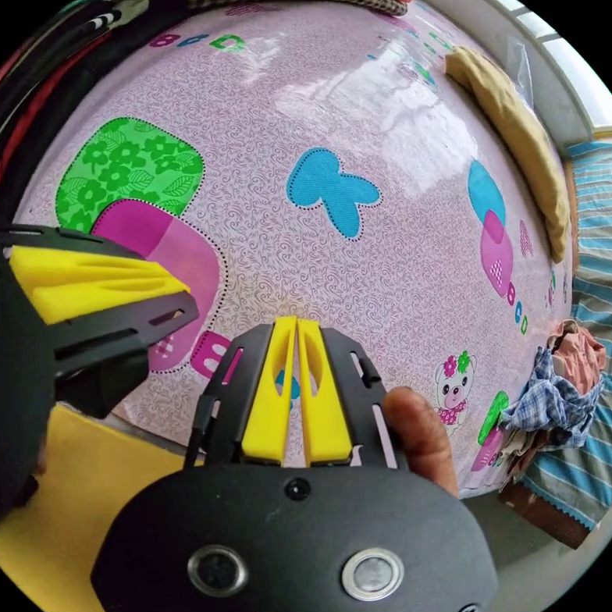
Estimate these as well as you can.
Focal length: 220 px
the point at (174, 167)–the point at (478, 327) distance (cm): 44.0
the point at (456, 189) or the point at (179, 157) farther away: point at (456, 189)
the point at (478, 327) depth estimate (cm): 28.5
